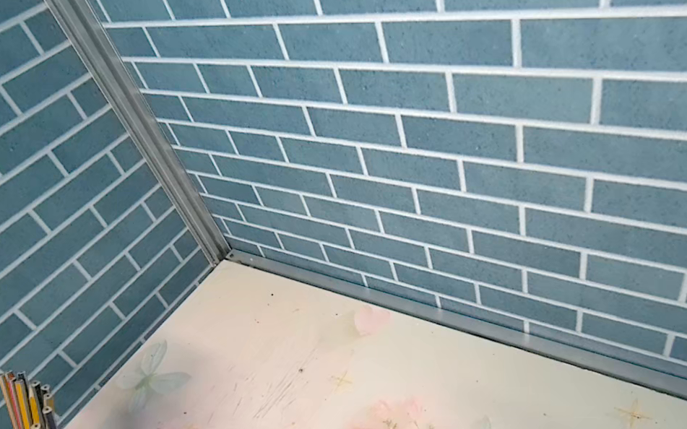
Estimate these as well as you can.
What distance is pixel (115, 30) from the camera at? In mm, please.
Approximately 702 millimeters
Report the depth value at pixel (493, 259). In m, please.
Approximately 0.539 meters
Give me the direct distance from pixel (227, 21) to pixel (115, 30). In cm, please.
Approximately 21.3 centimeters
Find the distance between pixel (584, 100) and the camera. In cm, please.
Approximately 38.4 centimeters
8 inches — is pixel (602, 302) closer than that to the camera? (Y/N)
N
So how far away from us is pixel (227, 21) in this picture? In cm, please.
Approximately 57.1 centimeters
